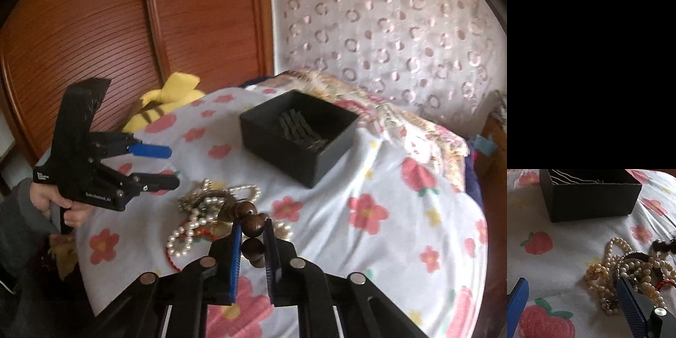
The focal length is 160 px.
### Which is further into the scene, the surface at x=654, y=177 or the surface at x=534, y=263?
the surface at x=654, y=177

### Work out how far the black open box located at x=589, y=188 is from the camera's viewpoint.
18.4 centimetres

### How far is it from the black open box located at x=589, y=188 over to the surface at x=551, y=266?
10.1 centimetres

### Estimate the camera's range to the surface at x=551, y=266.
16.9 centimetres

